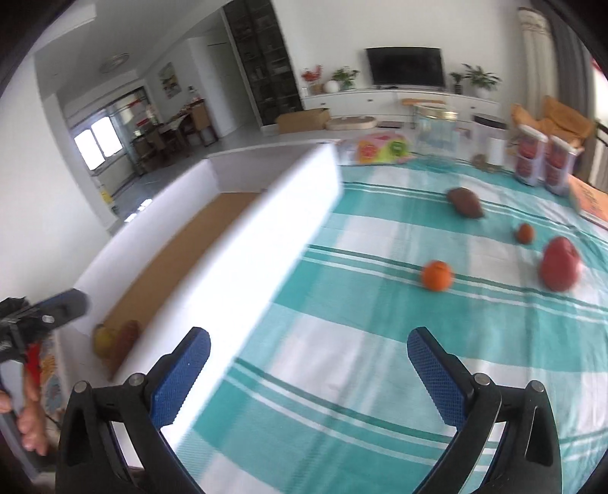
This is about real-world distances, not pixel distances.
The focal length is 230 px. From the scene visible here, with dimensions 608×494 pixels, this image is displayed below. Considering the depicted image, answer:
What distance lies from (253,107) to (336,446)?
3716mm

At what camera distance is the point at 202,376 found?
0.18m

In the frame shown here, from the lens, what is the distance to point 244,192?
0.46m

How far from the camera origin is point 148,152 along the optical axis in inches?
140.02

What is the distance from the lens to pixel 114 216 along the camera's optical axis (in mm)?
2351

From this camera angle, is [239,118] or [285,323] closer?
[285,323]

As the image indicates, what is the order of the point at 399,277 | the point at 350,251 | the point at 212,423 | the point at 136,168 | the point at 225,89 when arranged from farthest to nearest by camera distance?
the point at 136,168, the point at 225,89, the point at 350,251, the point at 399,277, the point at 212,423

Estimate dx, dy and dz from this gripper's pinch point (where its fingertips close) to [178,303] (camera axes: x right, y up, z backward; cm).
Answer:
(-9.6, 0.6, -2.3)

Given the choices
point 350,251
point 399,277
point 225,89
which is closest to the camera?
point 399,277

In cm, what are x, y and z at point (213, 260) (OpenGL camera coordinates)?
(-7.5, 0.1, -17.6)

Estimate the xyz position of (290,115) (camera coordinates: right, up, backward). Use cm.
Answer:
(-21.1, 176.9, -244.6)

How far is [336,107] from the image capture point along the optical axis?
2401 mm

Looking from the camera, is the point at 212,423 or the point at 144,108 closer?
the point at 212,423

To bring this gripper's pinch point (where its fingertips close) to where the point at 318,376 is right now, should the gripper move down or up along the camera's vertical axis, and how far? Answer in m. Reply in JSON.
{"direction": "down", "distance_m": 0.064}

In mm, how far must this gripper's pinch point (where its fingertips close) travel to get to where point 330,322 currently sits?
100

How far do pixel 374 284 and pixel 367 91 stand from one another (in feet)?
9.02

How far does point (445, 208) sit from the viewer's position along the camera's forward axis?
0.30 meters

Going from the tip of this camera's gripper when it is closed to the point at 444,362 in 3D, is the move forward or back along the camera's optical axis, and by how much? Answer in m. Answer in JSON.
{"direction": "back", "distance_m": 0.057}

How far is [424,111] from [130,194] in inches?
168.70

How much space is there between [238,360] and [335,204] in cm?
26.6

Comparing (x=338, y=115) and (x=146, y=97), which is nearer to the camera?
(x=338, y=115)

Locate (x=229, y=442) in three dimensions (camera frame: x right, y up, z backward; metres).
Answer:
(-0.070, -0.162, -0.155)

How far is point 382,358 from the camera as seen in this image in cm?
18.6

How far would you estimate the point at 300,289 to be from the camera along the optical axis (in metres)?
0.26

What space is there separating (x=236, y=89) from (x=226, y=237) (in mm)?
4794

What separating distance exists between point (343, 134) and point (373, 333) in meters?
2.44

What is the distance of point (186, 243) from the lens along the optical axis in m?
0.38
